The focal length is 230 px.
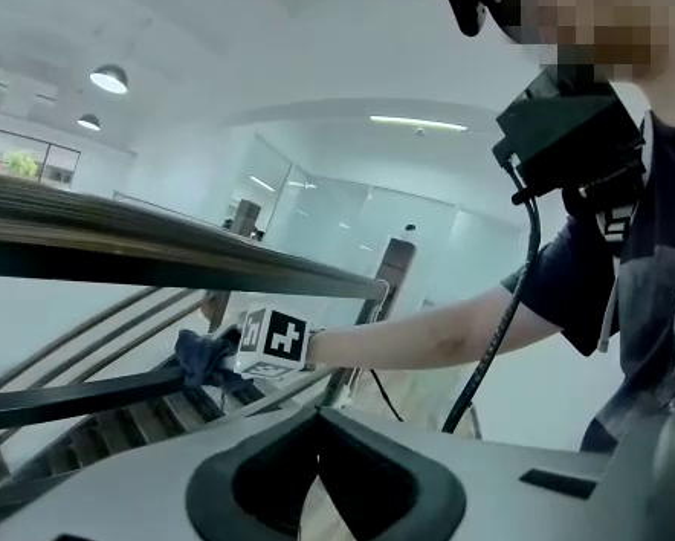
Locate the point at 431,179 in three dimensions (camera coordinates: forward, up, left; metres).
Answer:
(2.953, 1.224, -1.254)

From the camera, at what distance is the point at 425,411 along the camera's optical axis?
1992 millimetres

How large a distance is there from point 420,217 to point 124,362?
3.469m

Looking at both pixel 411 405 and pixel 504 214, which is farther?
pixel 504 214

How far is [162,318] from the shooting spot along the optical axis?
4.764ft

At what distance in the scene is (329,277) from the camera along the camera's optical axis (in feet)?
1.730

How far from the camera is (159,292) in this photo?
4.604ft

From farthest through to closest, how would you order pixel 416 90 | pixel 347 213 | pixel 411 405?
pixel 347 213 → pixel 411 405 → pixel 416 90

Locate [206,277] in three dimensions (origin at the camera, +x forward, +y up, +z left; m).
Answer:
(0.270, -0.006, 0.167)

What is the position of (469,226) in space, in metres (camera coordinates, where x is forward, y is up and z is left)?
(2.743, 0.569, -1.658)

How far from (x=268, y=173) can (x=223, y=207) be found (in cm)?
92.7

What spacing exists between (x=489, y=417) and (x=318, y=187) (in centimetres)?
377.2

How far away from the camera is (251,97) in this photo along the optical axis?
1.857m

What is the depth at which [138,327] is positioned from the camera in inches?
50.68

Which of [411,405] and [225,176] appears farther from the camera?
[225,176]

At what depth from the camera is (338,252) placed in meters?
3.363

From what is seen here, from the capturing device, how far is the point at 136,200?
3.523 m

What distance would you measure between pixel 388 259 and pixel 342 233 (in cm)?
221.9

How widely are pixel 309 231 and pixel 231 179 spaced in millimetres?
1395

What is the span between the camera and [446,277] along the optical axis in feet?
9.110

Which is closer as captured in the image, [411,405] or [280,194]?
[411,405]

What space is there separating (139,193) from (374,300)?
4.976 metres

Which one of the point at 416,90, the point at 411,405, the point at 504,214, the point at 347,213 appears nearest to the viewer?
the point at 416,90
